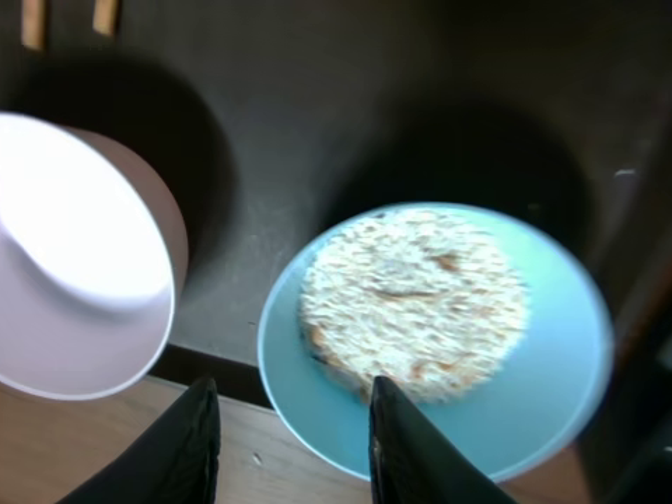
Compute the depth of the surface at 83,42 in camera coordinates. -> 17.7 cm
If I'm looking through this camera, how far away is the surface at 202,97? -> 18.2 cm
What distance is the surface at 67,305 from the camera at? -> 21.6 cm
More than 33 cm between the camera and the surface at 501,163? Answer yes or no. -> no
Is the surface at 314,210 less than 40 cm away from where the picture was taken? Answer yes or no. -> yes
